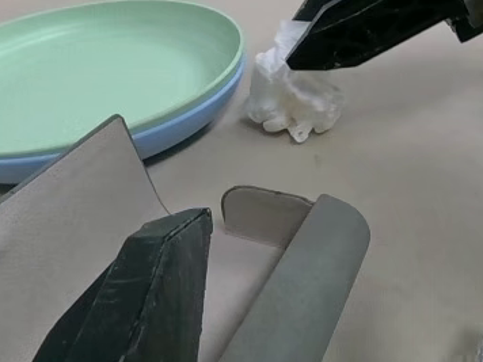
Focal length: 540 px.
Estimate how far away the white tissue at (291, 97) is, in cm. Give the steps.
Actual size ~ 4.8 cm
Edge pixels: (268, 49), (308, 133)
Apparent size = sqrt((308 - 268)**2 + (133 - 49)**2) = 93 px
Depth = focal length * actual size / apparent size = 540 * 4.8 / 93 = 27.9 cm
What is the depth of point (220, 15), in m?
0.340
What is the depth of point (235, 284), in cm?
19.1
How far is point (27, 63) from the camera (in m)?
0.350
